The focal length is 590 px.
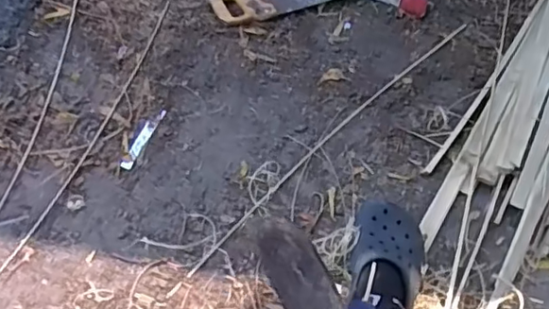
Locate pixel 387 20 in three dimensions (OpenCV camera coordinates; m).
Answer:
(0.272, -0.322, 1.380)

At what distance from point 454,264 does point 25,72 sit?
0.97 m

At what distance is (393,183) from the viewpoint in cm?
113.6

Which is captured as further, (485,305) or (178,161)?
(178,161)

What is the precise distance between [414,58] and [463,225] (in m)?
0.45

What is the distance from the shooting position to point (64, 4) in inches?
55.53

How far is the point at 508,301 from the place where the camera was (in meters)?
0.92

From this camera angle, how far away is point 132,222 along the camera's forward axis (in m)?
1.10

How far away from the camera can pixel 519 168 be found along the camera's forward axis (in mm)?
1074

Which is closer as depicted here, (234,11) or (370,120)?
(370,120)

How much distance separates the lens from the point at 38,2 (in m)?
1.40

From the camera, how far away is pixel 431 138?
3.874 ft

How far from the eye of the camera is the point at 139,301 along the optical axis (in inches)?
39.04

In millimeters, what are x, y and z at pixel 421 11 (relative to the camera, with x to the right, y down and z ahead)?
(355, -343, 1375)

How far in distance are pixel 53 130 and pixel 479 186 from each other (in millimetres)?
849

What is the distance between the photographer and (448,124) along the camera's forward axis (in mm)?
1189

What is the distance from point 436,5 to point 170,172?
0.74 m

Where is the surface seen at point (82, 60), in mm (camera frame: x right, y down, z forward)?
(-420, -208, 1338)

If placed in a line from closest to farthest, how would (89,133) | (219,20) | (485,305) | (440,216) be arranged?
(485,305) < (440,216) < (89,133) < (219,20)

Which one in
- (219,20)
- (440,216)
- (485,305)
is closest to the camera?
(485,305)

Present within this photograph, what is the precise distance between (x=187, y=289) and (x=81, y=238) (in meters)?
0.23

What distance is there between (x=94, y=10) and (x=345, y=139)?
26.46 inches

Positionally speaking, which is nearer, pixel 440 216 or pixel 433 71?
pixel 440 216
